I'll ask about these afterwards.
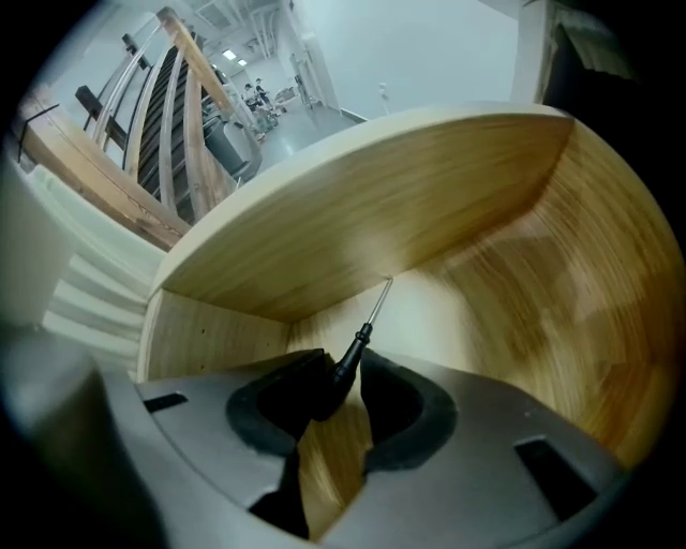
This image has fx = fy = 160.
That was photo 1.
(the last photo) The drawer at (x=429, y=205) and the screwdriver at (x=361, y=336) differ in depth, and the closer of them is the drawer.
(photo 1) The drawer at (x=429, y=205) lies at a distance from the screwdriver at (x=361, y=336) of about 9.8 centimeters.
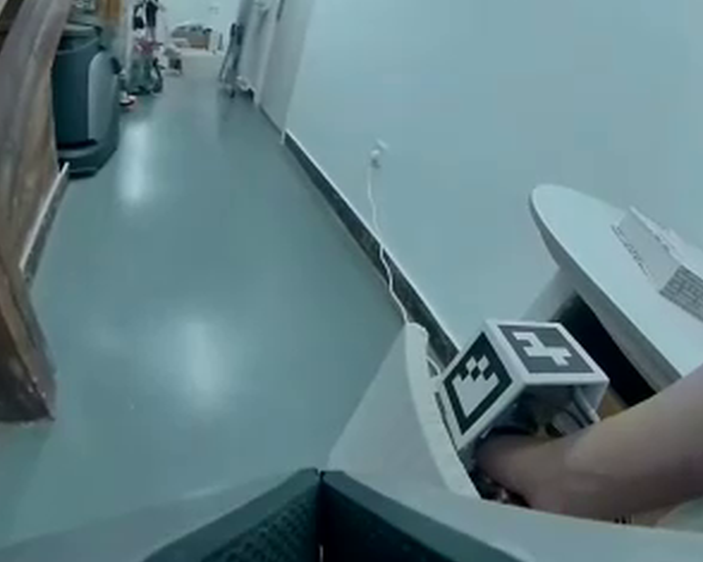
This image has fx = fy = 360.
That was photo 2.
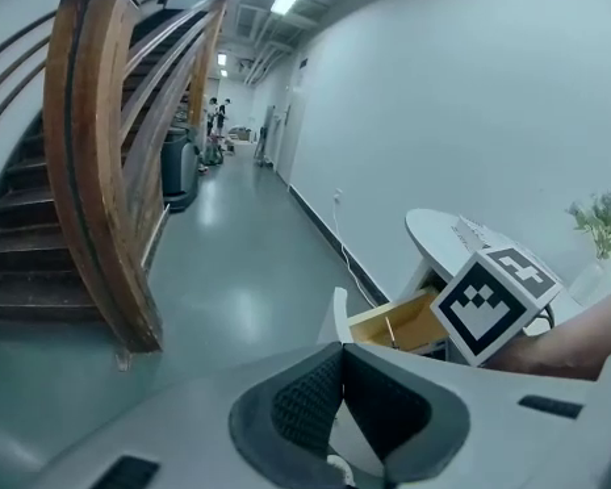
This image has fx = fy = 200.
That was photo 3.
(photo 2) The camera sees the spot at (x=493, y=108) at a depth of 101.6 centimeters.
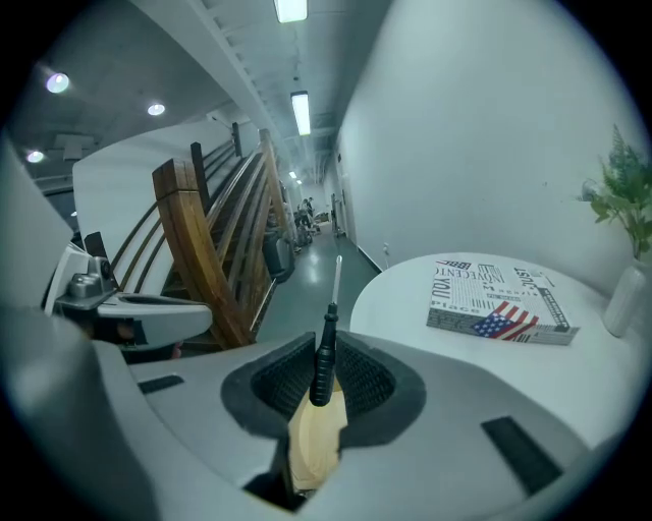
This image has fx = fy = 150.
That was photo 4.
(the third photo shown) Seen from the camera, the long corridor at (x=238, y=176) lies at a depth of 284.6 centimeters.
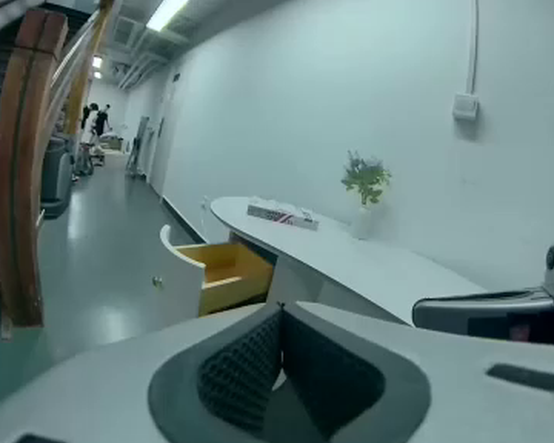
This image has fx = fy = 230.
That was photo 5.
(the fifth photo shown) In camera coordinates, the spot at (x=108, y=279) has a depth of 127.5 centimeters.
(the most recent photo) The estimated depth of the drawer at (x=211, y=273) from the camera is 80.5 centimeters.
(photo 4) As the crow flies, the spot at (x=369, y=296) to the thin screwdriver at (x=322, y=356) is 21.6 centimeters.
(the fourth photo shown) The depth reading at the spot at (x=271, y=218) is 245.3 centimeters.
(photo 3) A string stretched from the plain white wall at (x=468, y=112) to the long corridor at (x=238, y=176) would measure 284.3 centimeters.
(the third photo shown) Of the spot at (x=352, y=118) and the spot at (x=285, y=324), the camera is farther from the spot at (x=352, y=118).
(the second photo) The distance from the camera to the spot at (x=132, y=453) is 67.5 centimeters.
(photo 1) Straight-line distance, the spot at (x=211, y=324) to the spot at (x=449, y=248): 16.1 centimeters.
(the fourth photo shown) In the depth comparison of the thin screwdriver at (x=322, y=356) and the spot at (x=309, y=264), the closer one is the thin screwdriver at (x=322, y=356).
